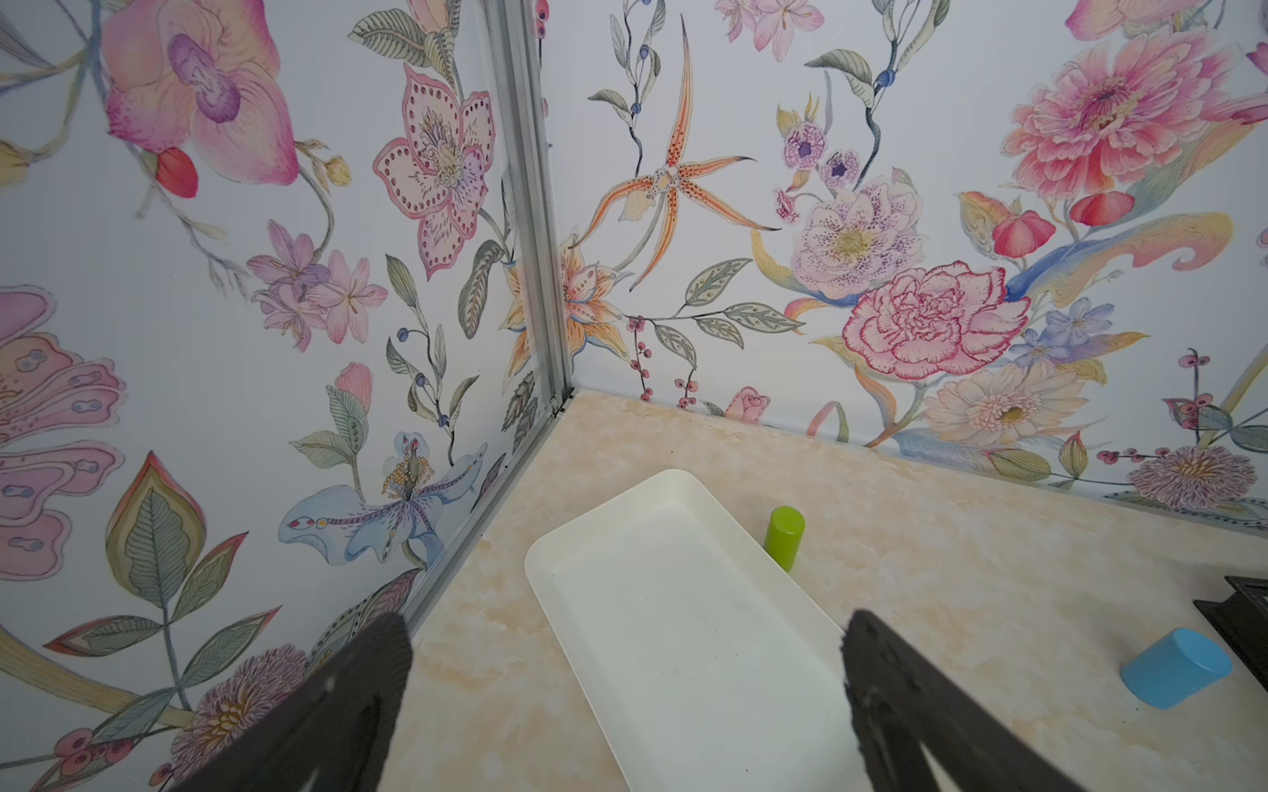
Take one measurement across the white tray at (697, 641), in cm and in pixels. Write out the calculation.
Physical size ~ 19.1 cm
Edge pixels: (595, 713), (816, 606)
Apparent size = sqrt((816 - 595)**2 + (713 - 606)**2) = 246 px
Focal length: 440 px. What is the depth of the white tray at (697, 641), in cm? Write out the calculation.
Distance = focal length * physical size / apparent size = 440 * 19.1 / 246 = 34.2 cm
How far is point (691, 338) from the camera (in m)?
0.58
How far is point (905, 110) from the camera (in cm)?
38.6
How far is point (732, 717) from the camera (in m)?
0.33
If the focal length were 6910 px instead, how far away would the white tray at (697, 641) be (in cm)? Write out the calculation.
Distance = focal length * physical size / apparent size = 6910 * 19.1 / 246 = 536.5 cm
